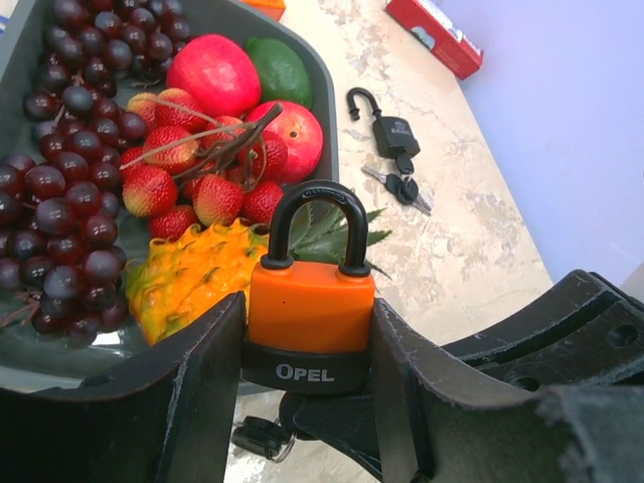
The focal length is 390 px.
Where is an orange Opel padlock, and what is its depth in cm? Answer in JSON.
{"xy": [309, 312], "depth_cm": 12.7}
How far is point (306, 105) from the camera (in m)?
0.40
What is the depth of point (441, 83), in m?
0.65
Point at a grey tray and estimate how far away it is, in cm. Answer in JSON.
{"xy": [54, 361], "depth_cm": 25.1}
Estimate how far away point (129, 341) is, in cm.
28.4
